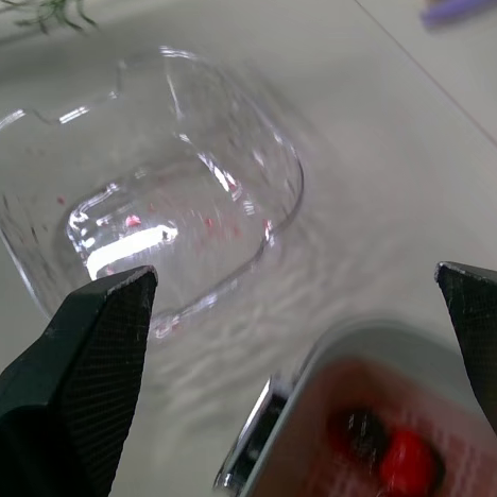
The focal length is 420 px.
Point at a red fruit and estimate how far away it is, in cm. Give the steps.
Pixel: (410, 466)
Edge pixels: (383, 457), (438, 477)
Span in pixels = √((438 - 383)² + (477 - 457)²) = 59 px
Real span ≈ 2.8 cm
Depth = focal length × real span / span in pixels = 420 × 2.8 / 59 = 19.9 cm
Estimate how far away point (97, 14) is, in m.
0.389
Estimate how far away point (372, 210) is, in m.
0.293
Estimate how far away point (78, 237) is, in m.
0.289
